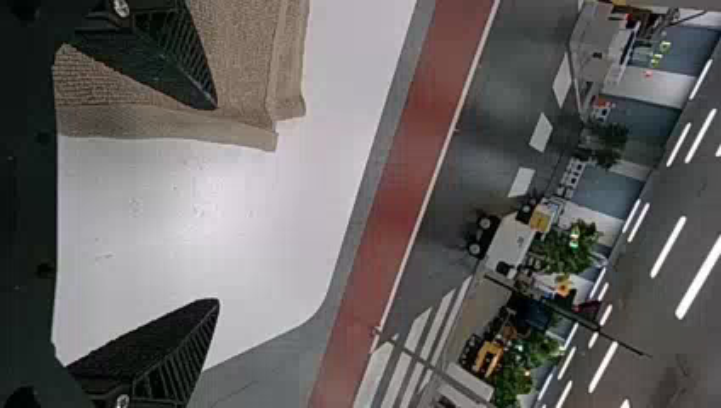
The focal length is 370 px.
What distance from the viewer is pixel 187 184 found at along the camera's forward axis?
10.21 inches

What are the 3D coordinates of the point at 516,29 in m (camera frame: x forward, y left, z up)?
(3.350, -1.370, 1.580)

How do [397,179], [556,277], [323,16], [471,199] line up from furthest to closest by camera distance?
[556,277], [471,199], [397,179], [323,16]

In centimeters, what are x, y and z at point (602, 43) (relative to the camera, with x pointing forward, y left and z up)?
(557.1, -360.6, 242.7)

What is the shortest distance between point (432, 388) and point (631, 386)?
3.163 meters

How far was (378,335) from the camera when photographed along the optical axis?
10.461ft

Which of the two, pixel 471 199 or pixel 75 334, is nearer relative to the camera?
pixel 75 334

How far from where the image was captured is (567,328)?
1246.0cm

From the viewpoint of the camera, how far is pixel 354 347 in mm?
3001

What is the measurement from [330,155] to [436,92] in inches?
87.60

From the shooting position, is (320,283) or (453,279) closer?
(320,283)

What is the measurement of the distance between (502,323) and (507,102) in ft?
34.612

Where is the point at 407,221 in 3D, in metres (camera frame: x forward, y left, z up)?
(2.905, -0.323, -0.152)

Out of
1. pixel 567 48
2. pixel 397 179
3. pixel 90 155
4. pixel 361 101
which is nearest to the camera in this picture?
pixel 90 155

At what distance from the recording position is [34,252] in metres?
0.107

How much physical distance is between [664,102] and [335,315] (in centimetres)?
1390.1

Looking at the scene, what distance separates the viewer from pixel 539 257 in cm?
797.0

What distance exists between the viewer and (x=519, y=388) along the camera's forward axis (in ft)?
30.543

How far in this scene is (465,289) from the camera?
630.7 centimetres

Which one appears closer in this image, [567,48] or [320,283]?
[320,283]

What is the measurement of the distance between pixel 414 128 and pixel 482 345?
7.631m

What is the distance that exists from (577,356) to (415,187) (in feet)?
33.164

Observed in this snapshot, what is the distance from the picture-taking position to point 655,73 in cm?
1159.8
